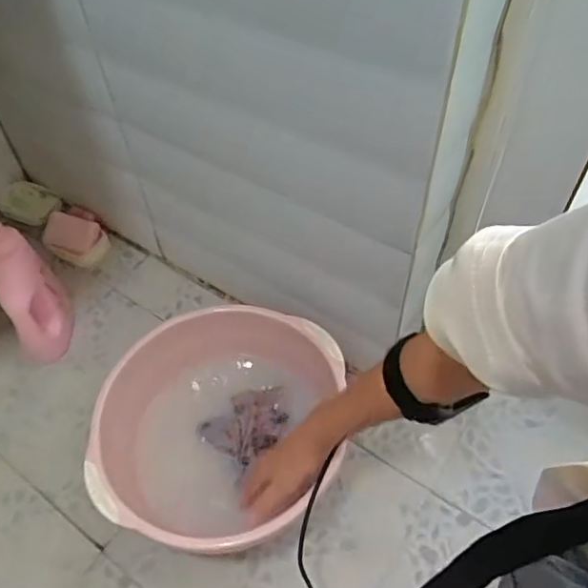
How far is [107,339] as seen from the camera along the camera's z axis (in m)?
0.89

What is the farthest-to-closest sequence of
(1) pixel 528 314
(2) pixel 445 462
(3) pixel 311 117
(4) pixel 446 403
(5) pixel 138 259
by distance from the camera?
1. (5) pixel 138 259
2. (2) pixel 445 462
3. (3) pixel 311 117
4. (4) pixel 446 403
5. (1) pixel 528 314

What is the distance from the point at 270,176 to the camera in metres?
0.63

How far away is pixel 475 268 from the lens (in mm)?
300

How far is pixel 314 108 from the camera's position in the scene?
55.1cm

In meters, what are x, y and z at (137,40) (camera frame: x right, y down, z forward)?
(-0.184, -0.298, 0.642)

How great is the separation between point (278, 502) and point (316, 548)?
141 mm

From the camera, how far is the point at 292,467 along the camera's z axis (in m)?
0.60

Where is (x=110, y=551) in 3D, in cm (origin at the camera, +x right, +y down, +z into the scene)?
(-22.9, 31.9, 70.4)

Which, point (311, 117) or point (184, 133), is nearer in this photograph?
point (311, 117)

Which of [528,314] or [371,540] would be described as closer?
[528,314]

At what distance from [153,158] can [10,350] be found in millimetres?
410

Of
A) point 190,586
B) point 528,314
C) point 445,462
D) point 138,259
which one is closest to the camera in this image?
point 528,314

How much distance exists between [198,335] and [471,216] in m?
0.40

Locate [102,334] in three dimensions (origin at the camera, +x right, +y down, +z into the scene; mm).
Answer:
(-312, 65, 906)

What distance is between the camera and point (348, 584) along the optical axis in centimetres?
67.5

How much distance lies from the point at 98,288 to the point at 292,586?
56.0 cm

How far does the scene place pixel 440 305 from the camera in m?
0.31

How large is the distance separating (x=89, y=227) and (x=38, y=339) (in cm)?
25.4

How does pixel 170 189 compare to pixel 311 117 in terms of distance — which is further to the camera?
pixel 170 189

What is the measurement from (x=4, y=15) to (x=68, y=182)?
0.29 meters

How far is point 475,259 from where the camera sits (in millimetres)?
302

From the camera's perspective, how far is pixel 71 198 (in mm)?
1035
